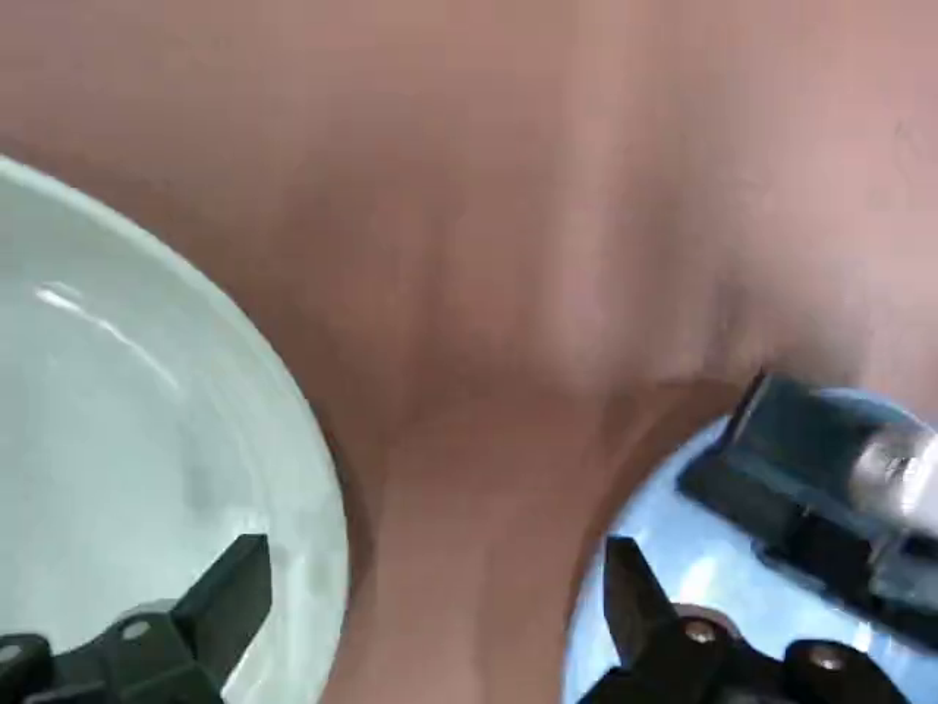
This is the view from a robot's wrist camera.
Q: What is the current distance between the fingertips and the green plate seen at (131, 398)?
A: 9.2 centimeters.
